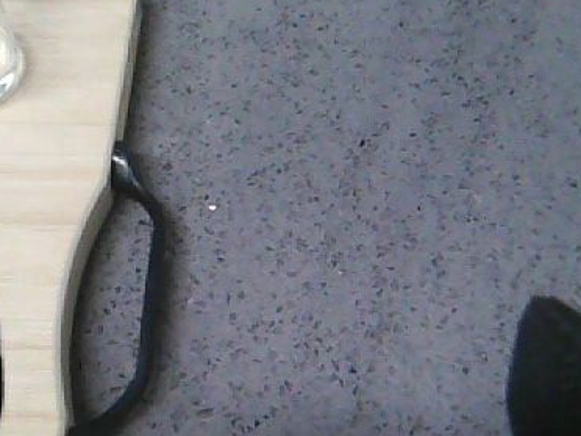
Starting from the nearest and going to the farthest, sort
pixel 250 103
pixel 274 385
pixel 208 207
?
pixel 274 385 < pixel 208 207 < pixel 250 103

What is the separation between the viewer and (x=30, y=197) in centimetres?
24.5

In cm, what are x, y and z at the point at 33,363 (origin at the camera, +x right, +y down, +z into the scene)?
(-7.2, 4.0, 21.7)

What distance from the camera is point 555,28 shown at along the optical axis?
1.046 feet

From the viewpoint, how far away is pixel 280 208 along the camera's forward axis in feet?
0.879

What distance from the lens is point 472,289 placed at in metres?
0.255

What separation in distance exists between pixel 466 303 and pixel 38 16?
18.8 centimetres

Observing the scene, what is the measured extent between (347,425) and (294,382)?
0.020 m

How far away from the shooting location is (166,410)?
231mm

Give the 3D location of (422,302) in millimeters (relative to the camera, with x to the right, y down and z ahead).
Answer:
(43, 27, 252)

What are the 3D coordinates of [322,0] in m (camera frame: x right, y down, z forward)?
(0.014, -0.093, 0.322)

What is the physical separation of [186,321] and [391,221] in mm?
78

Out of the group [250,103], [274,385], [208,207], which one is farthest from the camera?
[250,103]

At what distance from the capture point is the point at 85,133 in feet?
0.850

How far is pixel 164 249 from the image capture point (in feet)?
0.814

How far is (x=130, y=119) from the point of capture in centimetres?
28.5

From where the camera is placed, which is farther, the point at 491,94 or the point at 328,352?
the point at 491,94

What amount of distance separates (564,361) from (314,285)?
153mm

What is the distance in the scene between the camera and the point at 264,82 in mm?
297

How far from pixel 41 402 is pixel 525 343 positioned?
0.472 ft

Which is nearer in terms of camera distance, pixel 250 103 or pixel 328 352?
pixel 328 352

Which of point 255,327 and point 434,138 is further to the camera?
point 434,138

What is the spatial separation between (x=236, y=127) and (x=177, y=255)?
0.057 meters
